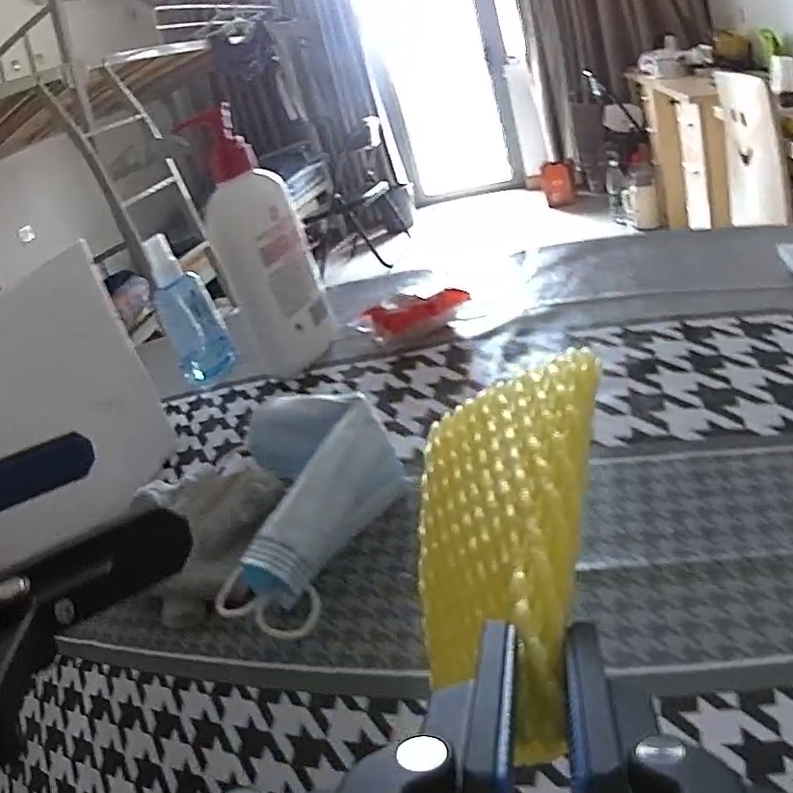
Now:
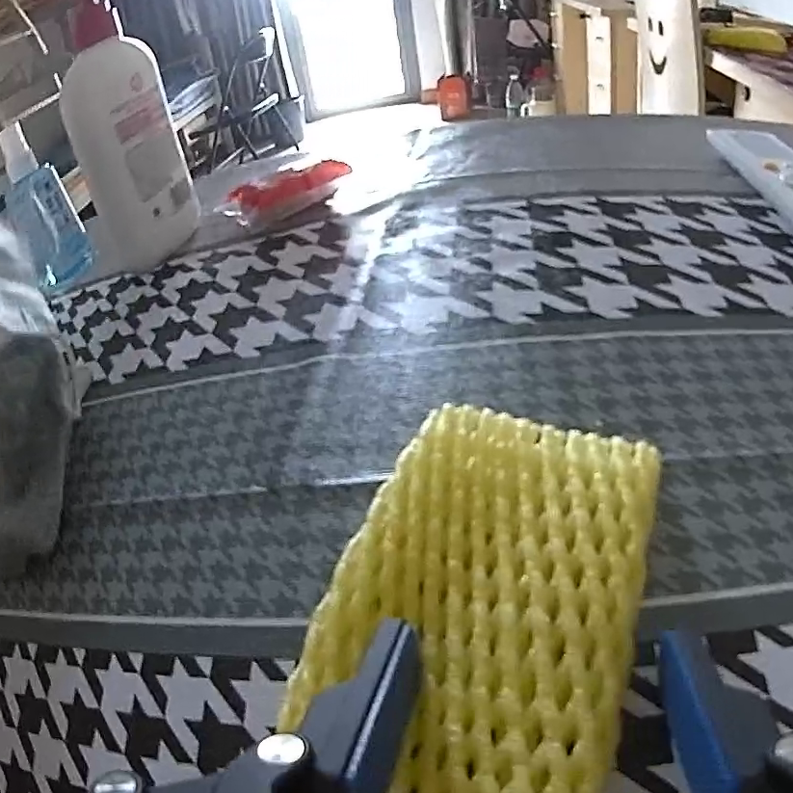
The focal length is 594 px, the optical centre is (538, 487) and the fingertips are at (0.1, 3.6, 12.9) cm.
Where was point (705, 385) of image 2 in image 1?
[757, 497]
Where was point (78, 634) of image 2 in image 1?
[251, 676]
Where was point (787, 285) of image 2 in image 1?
out of view
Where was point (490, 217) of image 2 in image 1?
[590, 344]
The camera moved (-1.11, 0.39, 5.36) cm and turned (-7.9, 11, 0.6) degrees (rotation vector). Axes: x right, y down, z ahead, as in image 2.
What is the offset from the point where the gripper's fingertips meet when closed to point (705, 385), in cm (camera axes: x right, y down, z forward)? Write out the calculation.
In image 1: (757, 497)
Lens distortion: too large to triangulate
Depth ~ 18.6 cm
Right of the camera ~ 5.5 cm
Down from the camera ~ -3.3 cm
Offset = (right, down, depth) - fingertips = (5.5, -3.3, 18.6) - (0.1, 3.6, 12.9) = (5.4, -6.9, 5.7) cm
Between the fingers? no
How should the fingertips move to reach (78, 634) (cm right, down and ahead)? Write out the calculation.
In image 1: (251, 676)
Lens distortion: too large to triangulate
Depth ~ 13.4 cm
Right of the camera ~ -13.8 cm
Down from the camera ~ 4.4 cm
Offset = (right, down, depth) - fingertips = (-13.8, 4.4, 13.4) - (0.1, 3.6, 12.9) = (-13.9, 0.8, 0.5) cm
Between the fingers? no
